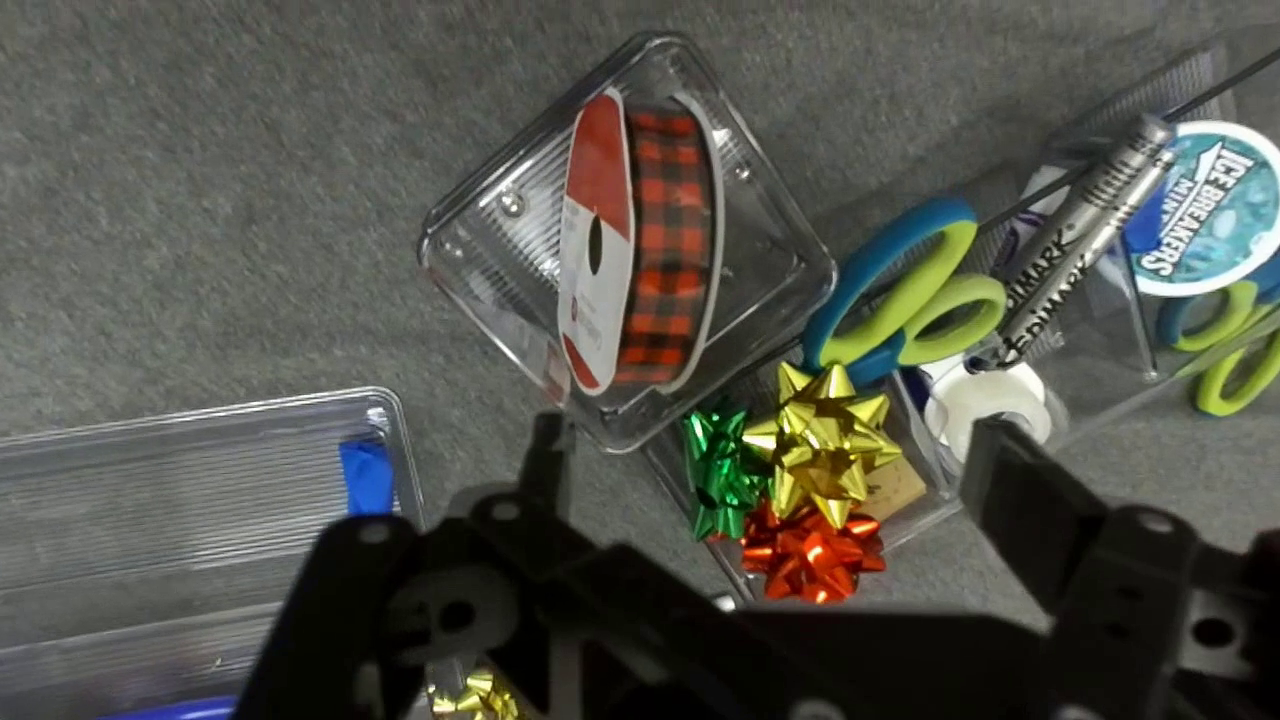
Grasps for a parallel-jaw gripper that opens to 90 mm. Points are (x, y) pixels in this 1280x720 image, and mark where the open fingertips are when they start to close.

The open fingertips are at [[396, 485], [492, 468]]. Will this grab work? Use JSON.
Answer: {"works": false, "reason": "finger_hits_object"}

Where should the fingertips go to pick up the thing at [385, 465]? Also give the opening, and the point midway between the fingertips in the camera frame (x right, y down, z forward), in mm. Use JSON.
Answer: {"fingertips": [[323, 480], [423, 461]], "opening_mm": 45, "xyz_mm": [-123, 50, 341]}

